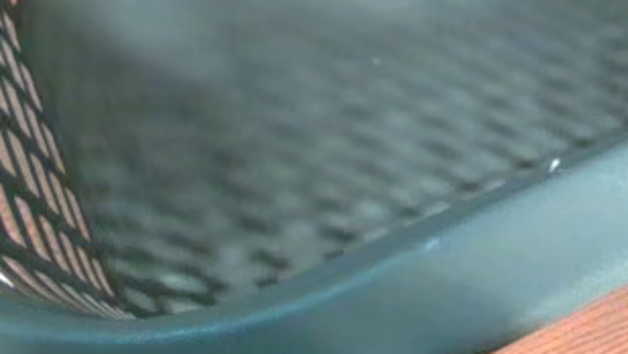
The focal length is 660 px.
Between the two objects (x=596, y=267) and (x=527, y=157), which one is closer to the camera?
(x=596, y=267)

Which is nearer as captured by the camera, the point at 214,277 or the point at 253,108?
the point at 214,277

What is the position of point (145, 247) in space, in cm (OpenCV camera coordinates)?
(-8.3, 3.5, 32.0)

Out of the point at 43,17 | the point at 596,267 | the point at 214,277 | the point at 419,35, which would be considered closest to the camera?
the point at 596,267

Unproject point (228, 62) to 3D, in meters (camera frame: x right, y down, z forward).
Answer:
(-0.048, -0.063, 0.367)

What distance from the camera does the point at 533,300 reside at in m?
0.078

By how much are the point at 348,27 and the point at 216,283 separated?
16.7 cm

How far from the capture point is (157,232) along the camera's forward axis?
0.325m

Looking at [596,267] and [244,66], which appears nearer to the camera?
[596,267]

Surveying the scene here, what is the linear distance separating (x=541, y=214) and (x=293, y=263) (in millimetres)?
255

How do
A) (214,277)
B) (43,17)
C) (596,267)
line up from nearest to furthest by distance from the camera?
1. (596,267)
2. (214,277)
3. (43,17)

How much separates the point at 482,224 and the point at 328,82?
0.299 m

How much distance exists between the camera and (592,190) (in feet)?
0.272

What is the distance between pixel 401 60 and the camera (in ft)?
1.261

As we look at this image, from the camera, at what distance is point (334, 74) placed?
375 mm

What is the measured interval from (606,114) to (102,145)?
0.924 feet

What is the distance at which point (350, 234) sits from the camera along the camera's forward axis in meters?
0.341

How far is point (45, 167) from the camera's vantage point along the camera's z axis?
30.3 centimetres

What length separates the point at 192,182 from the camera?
1.111 ft

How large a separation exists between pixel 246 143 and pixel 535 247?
0.280 meters

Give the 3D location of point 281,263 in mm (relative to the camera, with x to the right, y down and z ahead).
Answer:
(-17, 44, 329)

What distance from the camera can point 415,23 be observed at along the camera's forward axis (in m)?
0.395

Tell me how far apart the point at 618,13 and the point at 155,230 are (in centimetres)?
30.7
